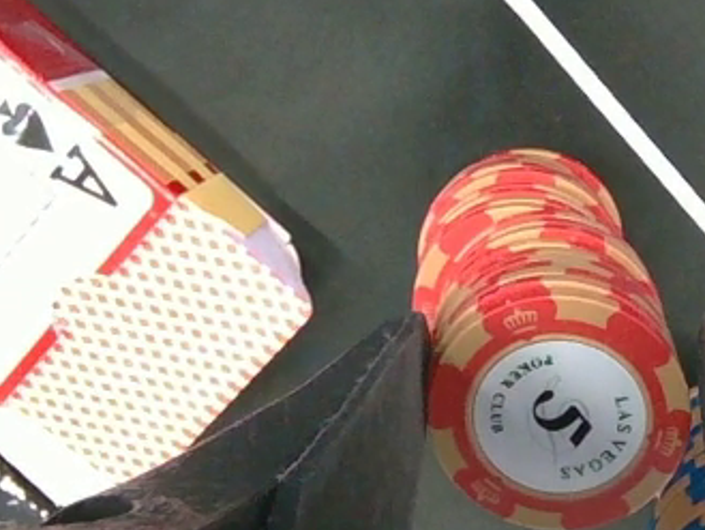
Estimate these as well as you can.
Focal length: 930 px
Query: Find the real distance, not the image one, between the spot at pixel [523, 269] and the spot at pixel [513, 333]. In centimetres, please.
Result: About 1.2 cm, straight-line.
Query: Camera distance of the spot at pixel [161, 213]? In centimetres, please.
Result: Depth: 19.5 cm.
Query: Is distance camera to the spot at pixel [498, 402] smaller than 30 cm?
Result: yes
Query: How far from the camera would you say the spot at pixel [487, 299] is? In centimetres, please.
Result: Looks like 14.0 cm.
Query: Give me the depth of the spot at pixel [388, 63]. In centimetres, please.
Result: Close to 19.4 cm.
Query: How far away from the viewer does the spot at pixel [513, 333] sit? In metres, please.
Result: Depth: 0.136 m.
